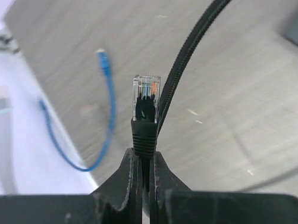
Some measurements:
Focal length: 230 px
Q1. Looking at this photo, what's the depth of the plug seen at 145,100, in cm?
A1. 10.3 cm

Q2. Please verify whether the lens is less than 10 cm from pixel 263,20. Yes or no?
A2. no

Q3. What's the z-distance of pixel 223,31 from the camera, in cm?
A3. 31.1 cm

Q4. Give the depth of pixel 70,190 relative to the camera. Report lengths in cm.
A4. 46.2 cm

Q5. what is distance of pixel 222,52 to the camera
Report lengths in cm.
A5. 31.5 cm

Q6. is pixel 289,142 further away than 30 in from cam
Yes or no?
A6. no

